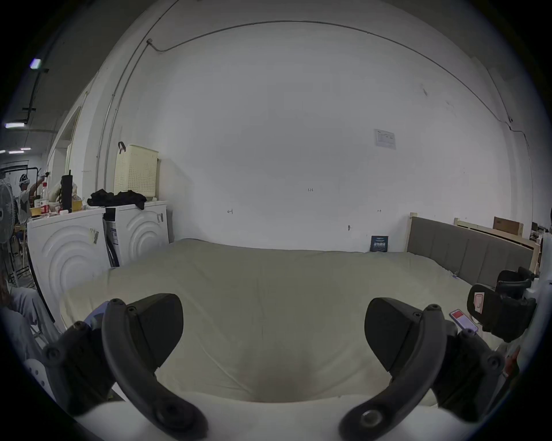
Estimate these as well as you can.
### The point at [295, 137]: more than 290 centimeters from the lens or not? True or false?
False.

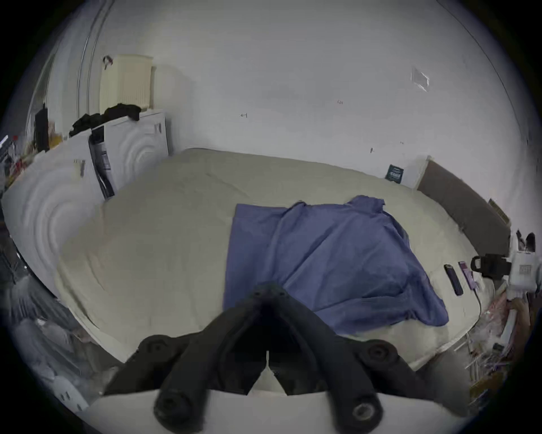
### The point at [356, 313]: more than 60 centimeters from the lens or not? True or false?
False.

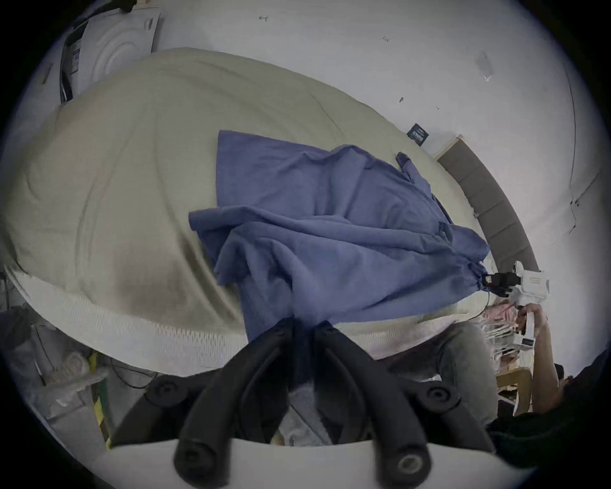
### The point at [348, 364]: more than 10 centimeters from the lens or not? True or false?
False.

